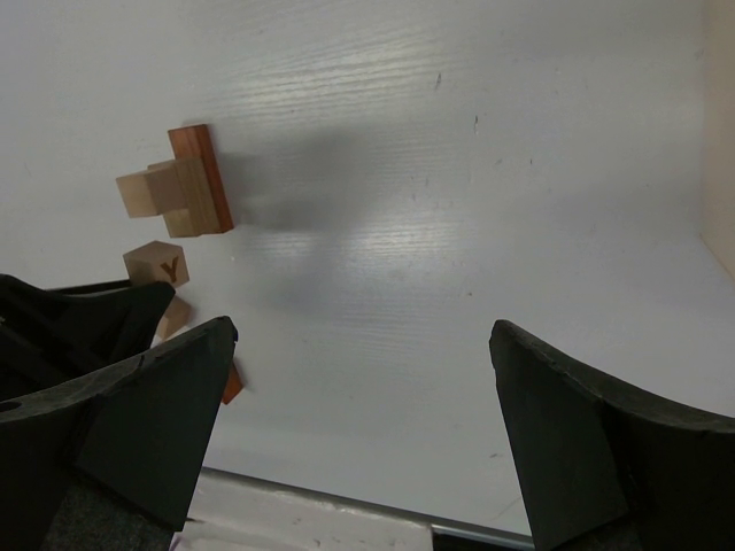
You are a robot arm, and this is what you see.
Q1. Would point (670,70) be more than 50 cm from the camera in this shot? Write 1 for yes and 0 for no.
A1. 0

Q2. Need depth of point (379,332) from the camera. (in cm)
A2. 38.5

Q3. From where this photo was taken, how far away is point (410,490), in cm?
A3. 44.9

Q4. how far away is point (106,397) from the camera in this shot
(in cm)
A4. 8.2

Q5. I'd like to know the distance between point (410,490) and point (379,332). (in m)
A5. 0.182

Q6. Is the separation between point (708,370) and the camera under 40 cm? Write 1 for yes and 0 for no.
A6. 1

